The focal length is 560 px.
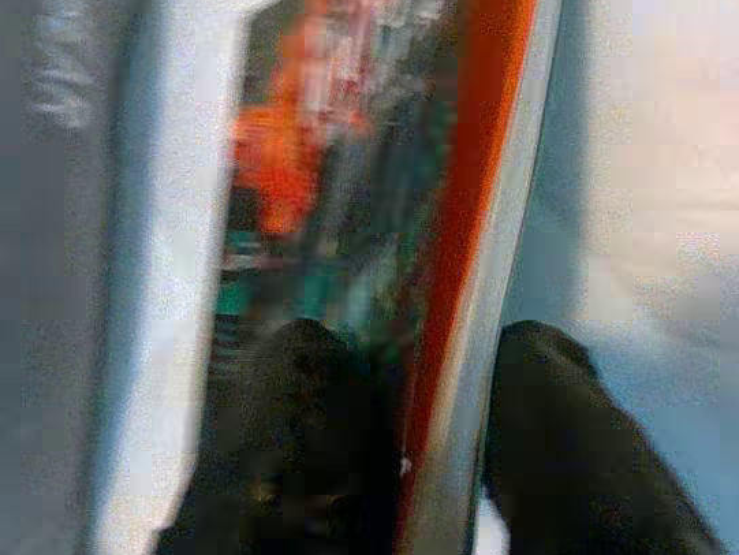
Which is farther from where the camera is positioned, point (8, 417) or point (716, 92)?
point (8, 417)

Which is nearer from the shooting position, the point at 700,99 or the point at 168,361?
the point at 700,99

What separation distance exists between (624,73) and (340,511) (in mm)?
124

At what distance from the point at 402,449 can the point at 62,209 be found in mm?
229

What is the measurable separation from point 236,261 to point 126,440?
0.126m

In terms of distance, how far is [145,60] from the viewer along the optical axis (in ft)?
1.015

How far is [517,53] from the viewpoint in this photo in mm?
93

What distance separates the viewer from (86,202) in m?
0.258

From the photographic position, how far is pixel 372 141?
0.133 metres

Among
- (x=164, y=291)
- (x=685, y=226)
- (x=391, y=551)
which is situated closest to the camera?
(x=391, y=551)

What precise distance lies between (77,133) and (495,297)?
0.242 meters

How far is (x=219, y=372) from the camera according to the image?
0.219 meters

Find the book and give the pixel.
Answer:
(466,242)

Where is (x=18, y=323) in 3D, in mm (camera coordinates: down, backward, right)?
(19, -233, -147)

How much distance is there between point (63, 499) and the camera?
0.256 metres

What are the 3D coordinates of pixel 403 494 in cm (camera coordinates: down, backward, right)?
(2.9, -7.3, 0.5)

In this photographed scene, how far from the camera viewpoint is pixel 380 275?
0.102m

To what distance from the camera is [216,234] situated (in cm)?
24.9
